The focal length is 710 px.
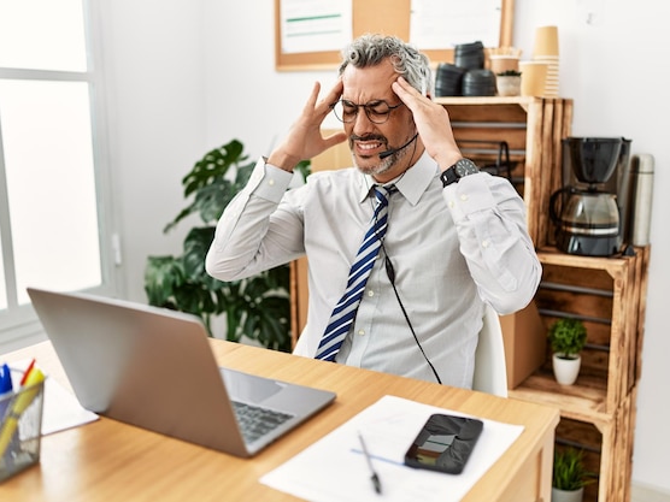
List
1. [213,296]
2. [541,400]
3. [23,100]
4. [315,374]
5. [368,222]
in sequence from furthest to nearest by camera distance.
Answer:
[213,296], [23,100], [541,400], [368,222], [315,374]

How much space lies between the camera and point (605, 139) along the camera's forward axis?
2.11 m

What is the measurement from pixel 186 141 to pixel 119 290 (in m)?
0.76

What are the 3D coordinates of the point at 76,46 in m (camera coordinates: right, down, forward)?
(-1.03, -0.82, 2.83)

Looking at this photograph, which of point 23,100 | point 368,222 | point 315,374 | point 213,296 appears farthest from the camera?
point 213,296

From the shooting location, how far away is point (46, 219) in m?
2.77

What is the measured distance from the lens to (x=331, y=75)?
2.92m

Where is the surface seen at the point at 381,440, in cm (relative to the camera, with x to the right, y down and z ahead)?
(7, 27, 100)

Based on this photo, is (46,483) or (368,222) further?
(368,222)

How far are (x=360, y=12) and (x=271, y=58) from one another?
0.51m

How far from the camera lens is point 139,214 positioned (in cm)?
310

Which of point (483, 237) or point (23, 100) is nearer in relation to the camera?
point (483, 237)

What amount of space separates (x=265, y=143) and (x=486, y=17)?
1.15m

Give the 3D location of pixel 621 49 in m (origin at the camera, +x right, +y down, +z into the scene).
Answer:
(0.92, -0.64, 2.26)

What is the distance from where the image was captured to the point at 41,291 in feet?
3.35

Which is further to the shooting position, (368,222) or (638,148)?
(638,148)

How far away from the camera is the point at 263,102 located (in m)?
3.16

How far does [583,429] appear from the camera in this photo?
8.19 feet

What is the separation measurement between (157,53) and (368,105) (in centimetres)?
177

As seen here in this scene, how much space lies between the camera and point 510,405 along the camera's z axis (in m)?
1.14

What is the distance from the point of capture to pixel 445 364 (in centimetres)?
157

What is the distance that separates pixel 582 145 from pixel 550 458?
1.28 metres

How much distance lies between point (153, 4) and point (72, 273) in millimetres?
1208
